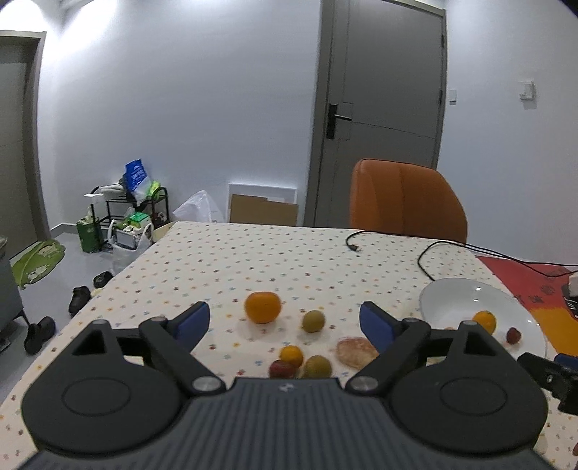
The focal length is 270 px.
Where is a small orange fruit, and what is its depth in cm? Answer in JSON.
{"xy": [292, 355], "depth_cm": 24.3}
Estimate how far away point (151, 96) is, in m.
1.54
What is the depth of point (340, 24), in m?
1.30
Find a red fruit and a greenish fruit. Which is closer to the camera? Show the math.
Red fruit: at (282, 370), depth ≈ 22.5 cm
Greenish fruit: at (313, 321), depth ≈ 29.7 cm
Comparison: 22.5 < 29.7
Answer: red fruit
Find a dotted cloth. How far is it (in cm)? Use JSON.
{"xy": [231, 260], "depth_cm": 44.4}
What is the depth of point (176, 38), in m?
1.36
